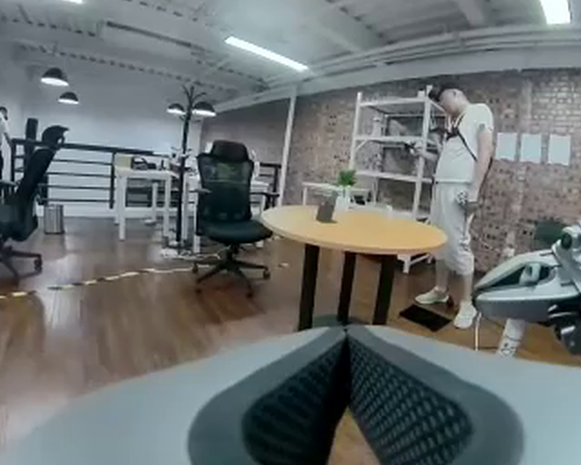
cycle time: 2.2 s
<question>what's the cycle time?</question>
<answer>2.2 s</answer>
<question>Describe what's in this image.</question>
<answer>A wide-angle view of an office-like room with a wood floor, a round wooden table, black office chairs, white shelving by a brick wall and a person in light clothes standing near it, with gripper fingers in the foreground.</answer>
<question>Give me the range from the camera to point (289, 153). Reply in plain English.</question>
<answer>Point (289, 153) appears at a camera distance of 5.75 metres.</answer>
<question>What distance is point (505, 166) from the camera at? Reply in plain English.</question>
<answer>Relative to the camera, point (505, 166) sits at a depth of 2.56 metres.</answer>
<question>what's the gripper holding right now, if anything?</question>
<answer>Nothing, it's empty.</answer>
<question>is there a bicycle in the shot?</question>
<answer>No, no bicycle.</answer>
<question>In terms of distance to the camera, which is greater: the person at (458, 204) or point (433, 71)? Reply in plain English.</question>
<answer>Seen from the camera, of the person at (458, 204) and point (433, 71) the further one is point (433, 71).</answer>
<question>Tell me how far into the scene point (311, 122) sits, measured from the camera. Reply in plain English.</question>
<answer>From the viewpoint of this photo, point (311, 122) is 5.18 metres away.</answer>
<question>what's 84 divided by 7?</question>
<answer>12</answer>
